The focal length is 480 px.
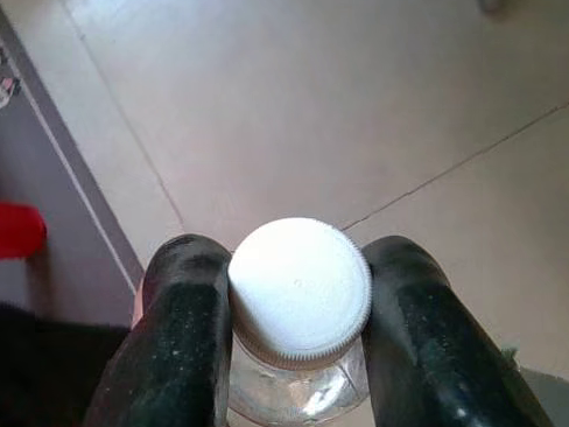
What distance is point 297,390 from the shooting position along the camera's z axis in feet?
0.337

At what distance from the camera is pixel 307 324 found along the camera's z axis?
79 mm

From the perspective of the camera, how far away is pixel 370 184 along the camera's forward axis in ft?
2.118

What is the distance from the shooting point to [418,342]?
6.4cm

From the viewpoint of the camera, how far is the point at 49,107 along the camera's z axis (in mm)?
735

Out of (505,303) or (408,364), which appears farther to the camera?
(505,303)

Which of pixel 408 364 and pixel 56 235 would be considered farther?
pixel 56 235

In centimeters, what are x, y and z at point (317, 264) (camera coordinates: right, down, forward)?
(0.6, 0.9, 8.5)

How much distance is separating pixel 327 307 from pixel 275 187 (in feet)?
1.932

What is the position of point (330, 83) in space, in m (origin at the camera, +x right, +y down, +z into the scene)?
(0.063, -0.178, 0.659)

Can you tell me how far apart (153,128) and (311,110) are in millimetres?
238

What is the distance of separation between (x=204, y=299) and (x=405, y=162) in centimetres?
60.1

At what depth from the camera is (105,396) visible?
5.7 cm

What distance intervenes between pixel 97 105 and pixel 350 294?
73.0cm

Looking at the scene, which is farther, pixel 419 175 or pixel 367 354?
pixel 419 175

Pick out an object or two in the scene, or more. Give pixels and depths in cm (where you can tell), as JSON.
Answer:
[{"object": "clear plastic bottle", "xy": [299, 378]}, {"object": "white screw cap", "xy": [302, 289], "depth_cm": 8.2}]

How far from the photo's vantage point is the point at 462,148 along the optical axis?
24.77 inches

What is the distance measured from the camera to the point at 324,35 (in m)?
0.663
